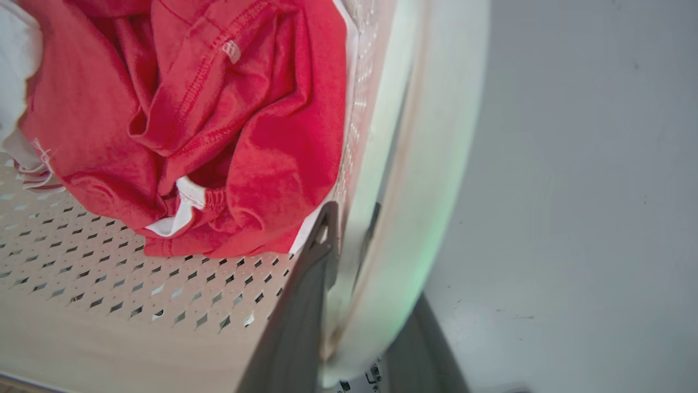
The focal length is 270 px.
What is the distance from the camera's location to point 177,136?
0.517 ft

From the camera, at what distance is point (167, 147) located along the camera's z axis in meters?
0.158

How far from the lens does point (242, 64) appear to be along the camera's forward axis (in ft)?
0.495

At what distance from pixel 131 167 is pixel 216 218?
6.4 centimetres

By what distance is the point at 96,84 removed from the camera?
15.2 cm

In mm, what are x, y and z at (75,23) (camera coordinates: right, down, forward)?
(-153, -98, 143)

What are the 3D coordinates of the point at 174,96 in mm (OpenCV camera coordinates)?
(-96, -55, 149)

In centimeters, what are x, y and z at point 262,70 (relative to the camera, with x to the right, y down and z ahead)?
(-4.8, -7.1, 15.1)

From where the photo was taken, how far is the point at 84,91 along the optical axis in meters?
0.153

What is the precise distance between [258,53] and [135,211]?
0.126 m

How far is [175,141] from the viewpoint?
6.24 inches

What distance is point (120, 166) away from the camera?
0.171 meters

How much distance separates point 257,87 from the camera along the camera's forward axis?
156 millimetres

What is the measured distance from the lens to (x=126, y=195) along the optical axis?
0.170 metres
